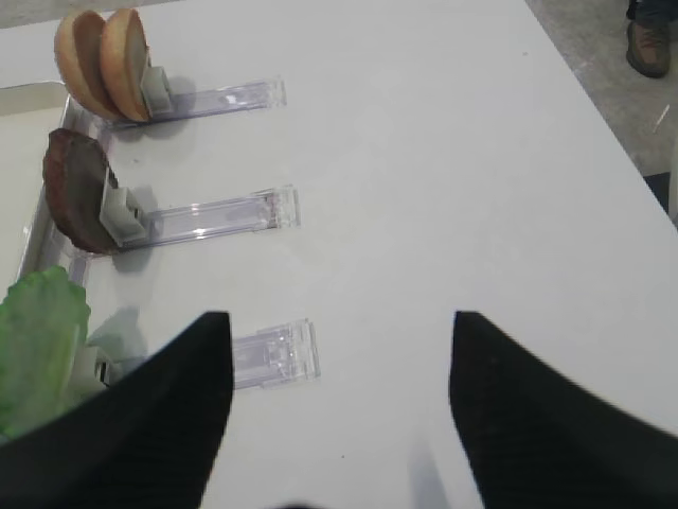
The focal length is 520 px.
Q: State how much farther from the camera point (x=323, y=209) is than point (x=180, y=360). Measure in centimetres. A rough figure will do. Use a full sentence.
A: How much farther point (x=323, y=209) is than point (x=180, y=360) from the camera: 32 cm.
Q: State how much farther from the camera point (x=657, y=215) is than point (x=309, y=485). Measure in centimetres. A rough figure will do. Use a full sentence.
A: How much farther point (x=657, y=215) is than point (x=309, y=485) from the camera: 10 cm.
Q: If you stretched a string from point (x=323, y=209) straight to point (x=337, y=260), how long would it be, in centimetres? A rough figure will do. Tell me briefly.
A: Point (x=323, y=209) and point (x=337, y=260) are 5 cm apart.
Q: what depth is point (x=332, y=293) at
Measure in centimetres. A rough figure will do. Tell me briefly.
A: The scene depth at point (x=332, y=293) is 37 cm.
Q: How far away from the viewer does point (x=604, y=178) sit, in centimetres? A rough figure will do. Tell me briefly.
A: In camera coordinates, point (x=604, y=178) has a depth of 41 cm.
Q: Work out how far point (x=337, y=260) is from the camera's viewpoint. Measure in centimetres. A rough figure will do. Use a full sentence.
A: From where the picture was taken, point (x=337, y=260) is about 39 cm away.
Q: So how far is point (x=657, y=215) from point (x=332, y=293), in centimetres? A rough figure will do. Tell me briefly.
A: distance from point (x=657, y=215) to point (x=332, y=293) is roughly 25 cm
